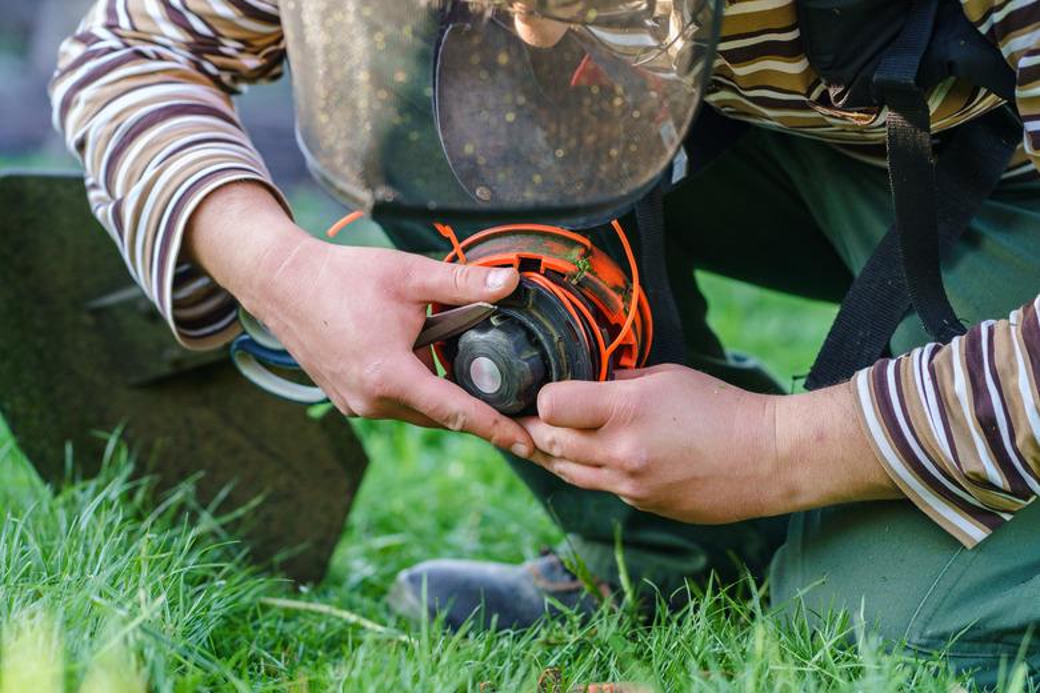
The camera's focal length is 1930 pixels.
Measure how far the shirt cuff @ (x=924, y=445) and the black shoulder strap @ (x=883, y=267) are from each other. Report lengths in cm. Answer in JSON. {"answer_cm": 14.3}
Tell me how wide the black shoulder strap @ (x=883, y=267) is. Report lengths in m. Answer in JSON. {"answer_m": 0.051}
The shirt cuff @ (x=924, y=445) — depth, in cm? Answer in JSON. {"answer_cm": 95.1}
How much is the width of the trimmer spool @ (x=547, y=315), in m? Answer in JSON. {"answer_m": 0.111}
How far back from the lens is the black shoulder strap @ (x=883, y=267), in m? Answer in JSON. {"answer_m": 1.059}
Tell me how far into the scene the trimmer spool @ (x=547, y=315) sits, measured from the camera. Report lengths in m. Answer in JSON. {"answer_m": 0.975}
